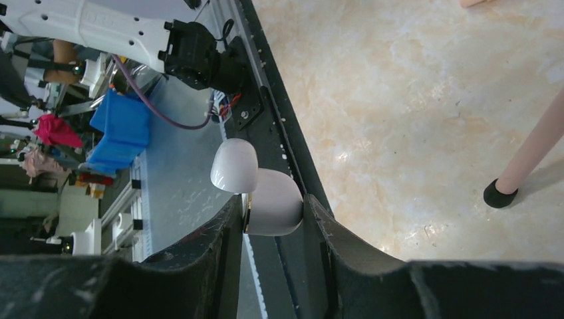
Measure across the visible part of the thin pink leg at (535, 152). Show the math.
Actual span ~ 1.4 cm
Edge pixels: (523, 144), (542, 158)
Span in the image = sqrt((542 - 523)**2 + (158 - 144)**2) = 24 px
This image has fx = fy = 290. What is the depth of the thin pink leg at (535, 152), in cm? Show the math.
Depth = focal length * actual span / span in the image = 290 * 1.4 / 24 = 16.9 cm
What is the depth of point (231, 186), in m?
0.12
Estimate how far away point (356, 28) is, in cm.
37.8
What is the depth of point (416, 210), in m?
0.29
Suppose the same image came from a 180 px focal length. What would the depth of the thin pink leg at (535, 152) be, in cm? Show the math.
Depth = focal length * actual span / span in the image = 180 * 1.4 / 24 = 10.5 cm
